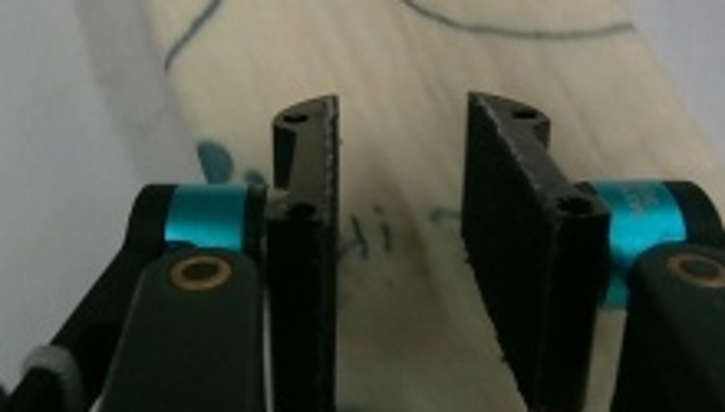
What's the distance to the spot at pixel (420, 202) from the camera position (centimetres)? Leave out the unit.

10.2

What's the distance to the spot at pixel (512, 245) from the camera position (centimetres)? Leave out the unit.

8.2

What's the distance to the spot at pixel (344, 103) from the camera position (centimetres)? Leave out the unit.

11.3

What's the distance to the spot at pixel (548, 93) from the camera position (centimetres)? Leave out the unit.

10.7

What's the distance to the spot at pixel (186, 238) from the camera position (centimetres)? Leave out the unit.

7.7

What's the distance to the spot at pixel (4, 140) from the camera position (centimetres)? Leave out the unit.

13.1

